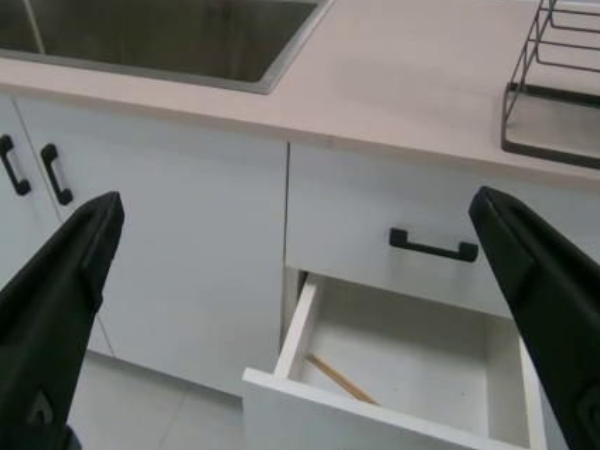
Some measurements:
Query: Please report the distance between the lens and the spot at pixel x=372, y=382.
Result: 74.7 cm
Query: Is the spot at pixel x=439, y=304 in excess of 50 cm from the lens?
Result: yes
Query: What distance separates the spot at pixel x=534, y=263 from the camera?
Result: 10.7 cm
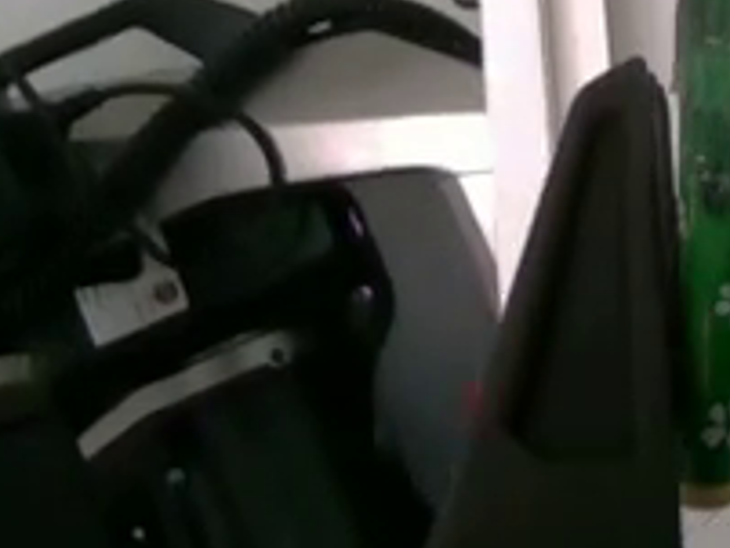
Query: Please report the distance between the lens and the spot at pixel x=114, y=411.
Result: 72.3 cm
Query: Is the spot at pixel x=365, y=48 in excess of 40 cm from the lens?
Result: yes
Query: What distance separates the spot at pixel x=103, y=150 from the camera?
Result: 69.2 cm
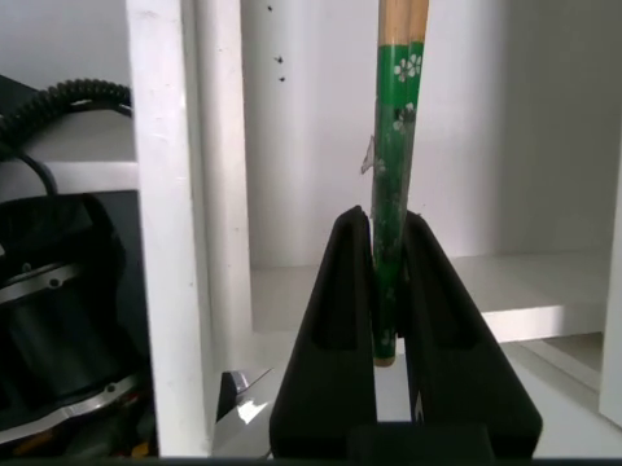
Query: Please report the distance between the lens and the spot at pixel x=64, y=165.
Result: 44.0 cm
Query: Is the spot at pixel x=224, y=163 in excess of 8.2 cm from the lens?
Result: yes
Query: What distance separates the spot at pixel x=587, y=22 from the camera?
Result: 32.7 cm
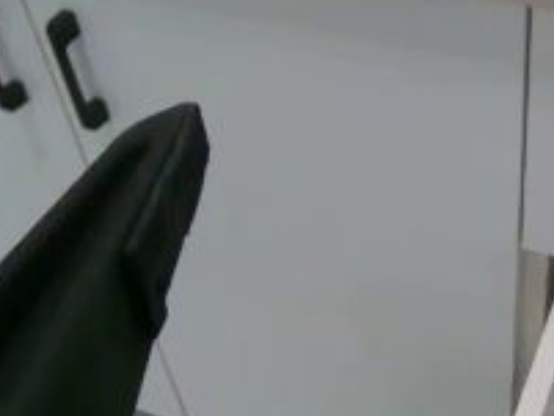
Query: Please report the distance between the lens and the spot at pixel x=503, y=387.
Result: 77.8 cm
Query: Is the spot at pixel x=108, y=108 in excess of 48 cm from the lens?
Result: yes
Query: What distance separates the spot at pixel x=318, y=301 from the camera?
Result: 81.3 cm
